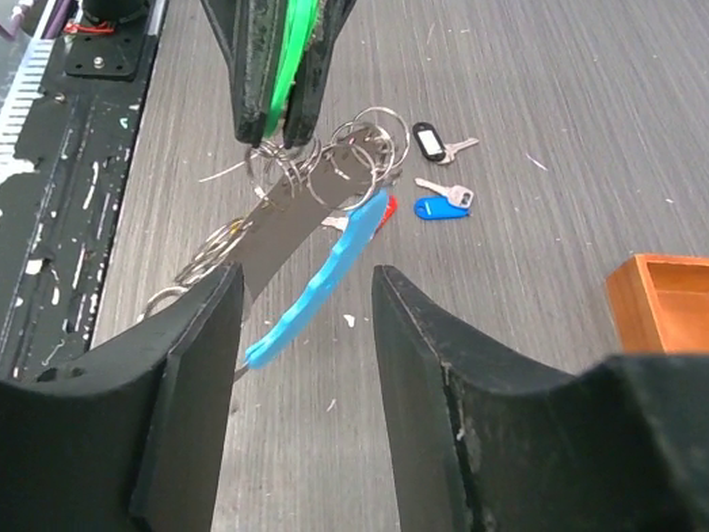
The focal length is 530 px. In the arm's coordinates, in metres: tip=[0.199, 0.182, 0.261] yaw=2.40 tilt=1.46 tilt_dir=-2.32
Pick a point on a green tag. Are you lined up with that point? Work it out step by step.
Green tag: pixel (290, 30)
Spot straight below the gripper: (274, 445)
Offset right in the picture ≈ -0.009 m (as if seen from straight overhead; perspective puts the point's pixel right of the landing spot)
Offset up in the picture ≈ 0.027 m
Picture right, in the arm's axes = (cos(yaw), sin(yaw)) = (cos(2.40), sin(2.40)) = (-0.737, 0.675)
Picture up, in the arm's axes = (-sin(yaw), cos(yaw)) = (-0.675, -0.737)
Move = offset right · picture right + offset up · picture up = -0.009 · (-0.737, 0.675) + 0.027 · (-0.675, -0.737) = (-0.012, -0.026) m
New position = tip + move = (0.199, 0.182) + (-0.012, -0.026) = (0.187, 0.156) m
Distance to move = √((-0.012)² + (-0.026)²) = 0.029 m
Lined up (within 0.02 m)? 0.029 ≥ 0.02, so no
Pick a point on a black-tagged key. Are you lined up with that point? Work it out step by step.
Black-tagged key: pixel (430, 139)
Spot straight below the gripper: (274, 445)
Offset right in the picture ≈ 0.134 m
Offset up in the picture ≈ 0.270 m
Picture right, in the arm's axes = (cos(yaw), sin(yaw)) = (cos(2.40), sin(2.40)) = (-0.737, 0.675)
Picture up, in the arm's axes = (-sin(yaw), cos(yaw)) = (-0.675, -0.737)
Move = offset right · picture right + offset up · picture up = 0.134 · (-0.737, 0.675) + 0.270 · (-0.675, -0.737) = (-0.281, -0.109) m
New position = tip + move = (0.199, 0.182) + (-0.281, -0.109) = (-0.082, 0.073) m
Distance to move = √((-0.281)² + (-0.109)²) = 0.301 m
Lined up (within 0.02 m)? 0.301 ≥ 0.02, so no
